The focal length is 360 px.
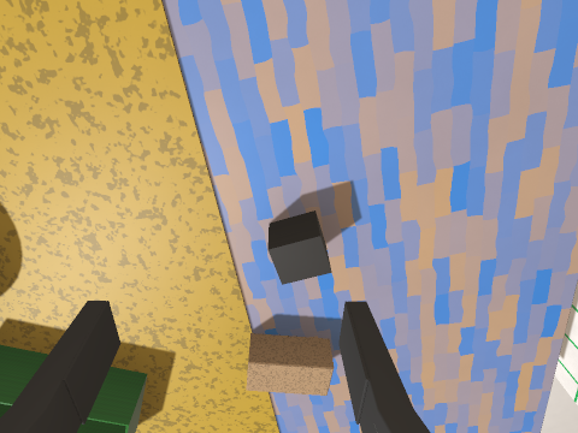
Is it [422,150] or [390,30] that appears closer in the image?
[390,30]

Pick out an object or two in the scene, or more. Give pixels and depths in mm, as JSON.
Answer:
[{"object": "tray", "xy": [13, 373], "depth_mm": 272}, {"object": "block", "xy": [298, 248], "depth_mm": 212}, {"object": "box", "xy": [289, 365], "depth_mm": 265}]

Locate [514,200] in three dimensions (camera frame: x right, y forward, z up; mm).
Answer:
(143, 236, 10)

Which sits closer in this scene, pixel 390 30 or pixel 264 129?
pixel 390 30

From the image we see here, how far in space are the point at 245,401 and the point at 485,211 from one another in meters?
0.26

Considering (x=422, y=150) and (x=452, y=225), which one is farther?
(x=452, y=225)

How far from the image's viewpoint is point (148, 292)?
0.866 ft

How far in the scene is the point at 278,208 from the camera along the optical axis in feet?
0.77

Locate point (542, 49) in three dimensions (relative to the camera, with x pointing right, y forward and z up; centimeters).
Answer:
(13.1, 19.3, 8.7)

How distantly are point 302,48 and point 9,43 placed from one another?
0.15 m

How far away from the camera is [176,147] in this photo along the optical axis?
209 millimetres

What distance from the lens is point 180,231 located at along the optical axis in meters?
0.24

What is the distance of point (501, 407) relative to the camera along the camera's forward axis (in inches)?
13.56

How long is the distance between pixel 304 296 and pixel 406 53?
0.573 feet

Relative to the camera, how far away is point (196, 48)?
186mm

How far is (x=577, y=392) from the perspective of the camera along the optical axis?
0.44m

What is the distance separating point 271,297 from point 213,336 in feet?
0.20

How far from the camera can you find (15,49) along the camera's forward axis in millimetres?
180
